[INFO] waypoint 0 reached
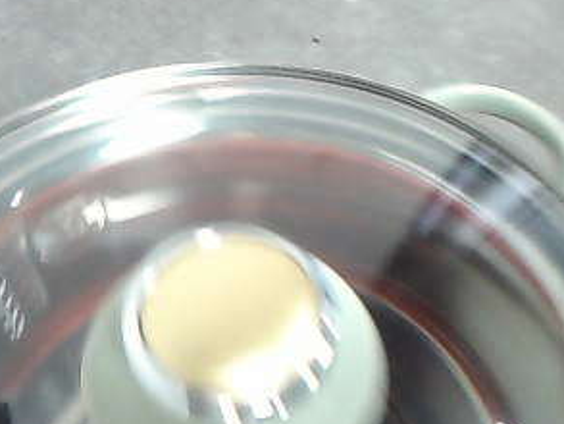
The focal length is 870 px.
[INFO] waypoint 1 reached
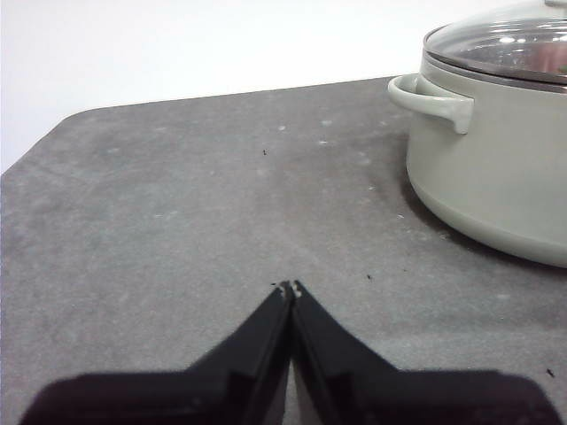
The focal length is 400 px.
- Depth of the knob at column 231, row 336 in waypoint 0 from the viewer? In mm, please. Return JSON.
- {"answer_mm": 185}
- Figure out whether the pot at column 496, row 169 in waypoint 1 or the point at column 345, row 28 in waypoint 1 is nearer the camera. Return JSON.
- {"answer": "pot at column 496, row 169 in waypoint 1"}
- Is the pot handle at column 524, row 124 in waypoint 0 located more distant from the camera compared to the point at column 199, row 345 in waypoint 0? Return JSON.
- {"answer": true}
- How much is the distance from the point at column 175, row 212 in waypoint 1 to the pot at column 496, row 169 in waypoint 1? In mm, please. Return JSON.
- {"answer_mm": 292}
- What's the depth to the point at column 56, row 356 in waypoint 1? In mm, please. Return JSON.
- {"answer_mm": 270}
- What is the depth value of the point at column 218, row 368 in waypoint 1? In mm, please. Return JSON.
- {"answer_mm": 79}
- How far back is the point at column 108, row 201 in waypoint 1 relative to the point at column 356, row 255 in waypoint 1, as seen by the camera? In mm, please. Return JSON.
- {"answer_mm": 114}
